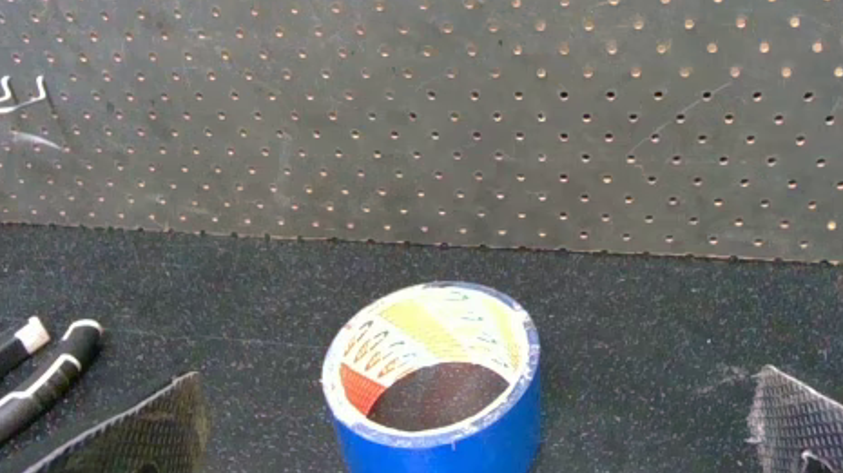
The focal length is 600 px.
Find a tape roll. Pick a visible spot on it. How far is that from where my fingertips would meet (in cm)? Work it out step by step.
Where the fingertips would meet: pixel (481, 378), depth ≈ 9.9 cm
Tape roll: pixel (437, 444), depth ≈ 21.2 cm
Forward = object depth - fingertip depth = 21.2 - 9.9 = 11.3 cm
Right of the fingertips ≈ -1.5 cm
Down from the fingertips ≈ 5.8 cm
Straight-line distance = sqrt(forward^2 + right^2 + down^2) = sqrt(11.3^2 + (-1.5)^2 + 5.8^2) = 12.8 cm
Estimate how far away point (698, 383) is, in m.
0.284
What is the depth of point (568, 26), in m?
0.319
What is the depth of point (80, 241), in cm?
43.1
